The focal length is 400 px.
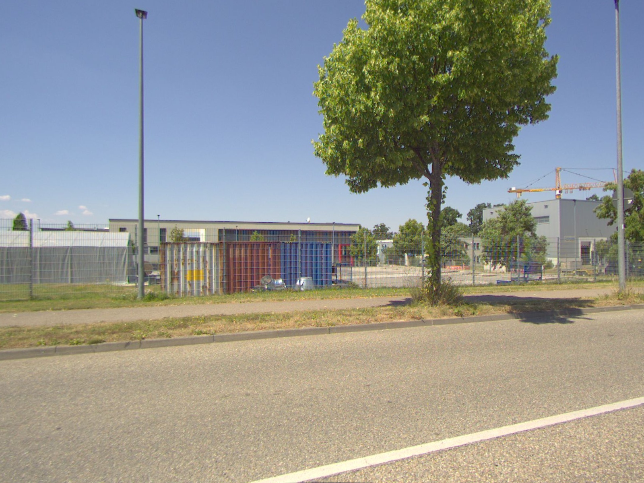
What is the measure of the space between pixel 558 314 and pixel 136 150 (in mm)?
11045

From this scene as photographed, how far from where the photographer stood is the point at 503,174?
33.5 ft

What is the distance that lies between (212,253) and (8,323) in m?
9.85

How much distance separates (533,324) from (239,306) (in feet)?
20.2

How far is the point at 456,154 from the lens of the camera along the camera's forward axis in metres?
9.83

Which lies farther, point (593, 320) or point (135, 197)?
point (135, 197)

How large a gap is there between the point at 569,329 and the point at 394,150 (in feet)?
14.9

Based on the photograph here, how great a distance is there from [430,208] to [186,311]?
5.68m

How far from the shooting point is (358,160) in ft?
26.4

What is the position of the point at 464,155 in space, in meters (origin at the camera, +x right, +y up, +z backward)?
(3.54, 2.05, -9.70)

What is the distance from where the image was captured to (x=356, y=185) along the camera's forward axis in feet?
29.4

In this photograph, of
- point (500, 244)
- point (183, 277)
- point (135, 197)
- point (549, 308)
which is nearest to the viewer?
point (549, 308)

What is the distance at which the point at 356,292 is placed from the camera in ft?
39.5

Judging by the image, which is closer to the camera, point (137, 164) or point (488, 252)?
point (137, 164)

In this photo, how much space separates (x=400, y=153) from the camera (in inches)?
318

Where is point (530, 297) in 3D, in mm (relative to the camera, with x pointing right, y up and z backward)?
(5522, -1426, -10280)

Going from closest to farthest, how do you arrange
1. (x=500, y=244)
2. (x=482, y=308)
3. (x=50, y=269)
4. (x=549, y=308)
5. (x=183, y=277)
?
(x=482, y=308), (x=549, y=308), (x=183, y=277), (x=50, y=269), (x=500, y=244)

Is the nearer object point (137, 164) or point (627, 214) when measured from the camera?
point (137, 164)

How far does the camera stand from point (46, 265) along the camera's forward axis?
31.6 meters

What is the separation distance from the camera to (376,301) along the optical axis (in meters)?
9.47

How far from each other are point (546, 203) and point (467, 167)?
70.5 m

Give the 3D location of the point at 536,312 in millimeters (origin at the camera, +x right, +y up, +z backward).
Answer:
(4721, -1493, -8531)

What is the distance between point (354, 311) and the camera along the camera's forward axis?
24.9ft
